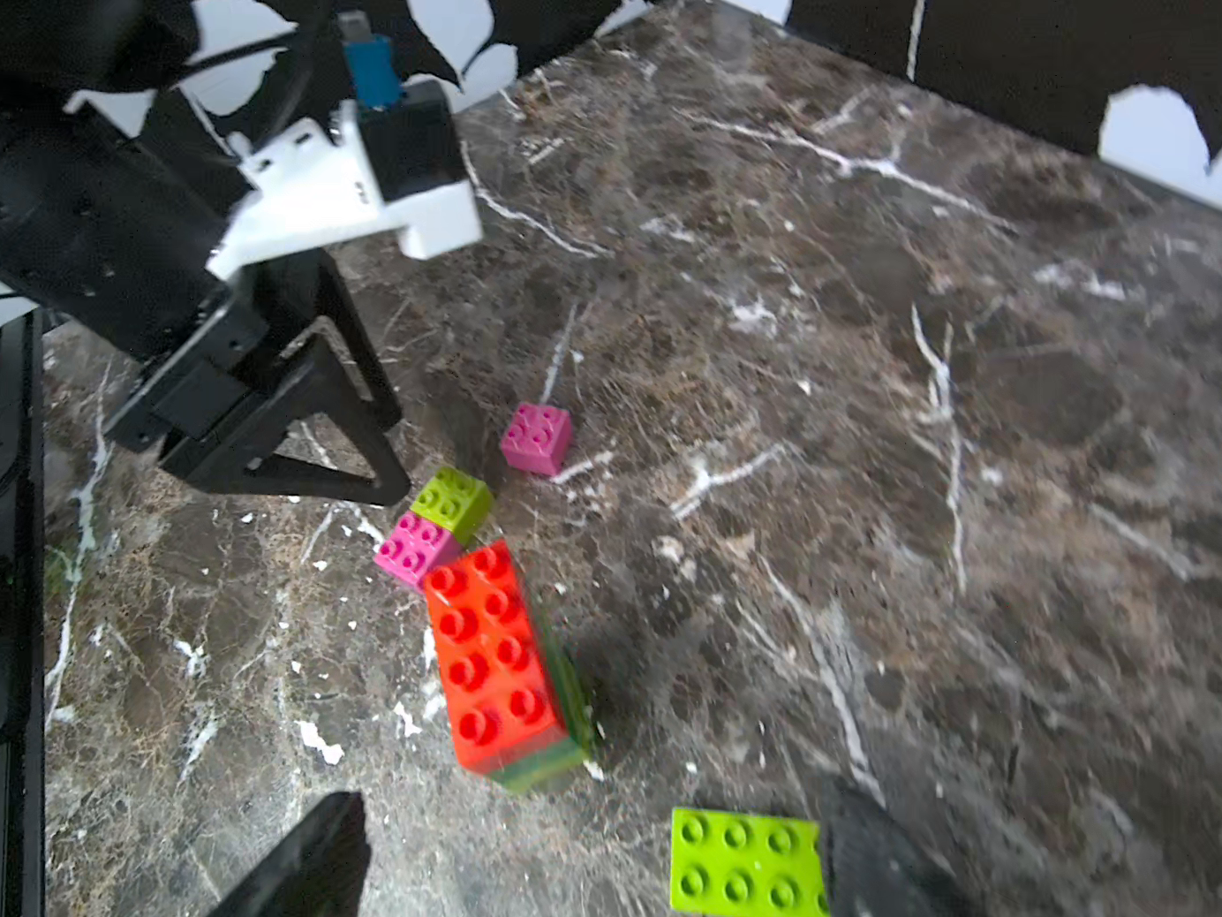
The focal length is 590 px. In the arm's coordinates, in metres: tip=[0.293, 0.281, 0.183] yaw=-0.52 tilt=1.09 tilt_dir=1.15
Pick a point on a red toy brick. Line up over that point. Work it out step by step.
Red toy brick: at (504, 711)
Going straight down, the gripper lands at: (666, 881)
Error right in the picture ~ -0.041 m
Error up in the picture ~ 0.037 m
Picture right, in the arm's axes = (cos(yaw), sin(yaw)) = (cos(-0.52), sin(-0.52)) = (0.868, -0.497)
Picture up, in the arm's axes = (-sin(yaw), cos(yaw)) = (0.497, 0.868)
Move = error right * picture right + error up * picture up = -0.041 * (0.868, -0.497) + 0.037 * (0.497, 0.868) = (-0.017, 0.052) m
New position = tip + move = (0.293, 0.281) + (-0.017, 0.052) = (0.276, 0.333) m
Distance to move = sqrt((-0.017)**2 + 0.052**2) = 0.055 m
Already lined up (within 0.02 m)? 0.055 >= 0.02, so no
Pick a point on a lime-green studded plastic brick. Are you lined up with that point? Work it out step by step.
Lime-green studded plastic brick: at (746, 862)
Going straight down, the gripper lands at: (666, 881)
Error right in the picture ~ 0.032 m
Error up in the picture ~ 0.005 m
Picture right, in the arm's axes = (cos(yaw), sin(yaw)) = (cos(-0.52), sin(-0.52)) = (0.868, -0.497)
Picture up, in the arm's axes = (-sin(yaw), cos(yaw)) = (0.497, 0.868)
Move = error right * picture right + error up * picture up = 0.032 * (0.868, -0.497) + 0.005 * (0.497, 0.868) = (0.030, -0.012) m
New position = tip + move = (0.293, 0.281) + (0.030, -0.012) = (0.323, 0.269) m
Distance to move = sqrt(0.030**2 + (-0.012)**2) = 0.032 m
Lined up (within 0.02 m)? 0.032 >= 0.02, so no
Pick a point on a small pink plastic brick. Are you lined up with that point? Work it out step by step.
Small pink plastic brick: at (539, 435)
Going straight down, the gripper lands at: (666, 881)
Error right in the picture ~ -0.056 m
Error up in the picture ~ 0.197 m
Picture right, in the arm's axes = (cos(yaw), sin(yaw)) = (cos(-0.52), sin(-0.52)) = (0.868, -0.497)
Picture up, in the arm's axes = (-sin(yaw), cos(yaw)) = (0.497, 0.868)
Move = error right * picture right + error up * picture up = -0.056 * (0.868, -0.497) + 0.197 * (0.497, 0.868) = (0.049, 0.199) m
New position = tip + move = (0.293, 0.281) + (0.049, 0.199) = (0.342, 0.480) m
Distance to move = sqrt(0.049**2 + 0.199**2) = 0.205 m
Lined up (within 0.02 m)? 0.205 >= 0.02, so no
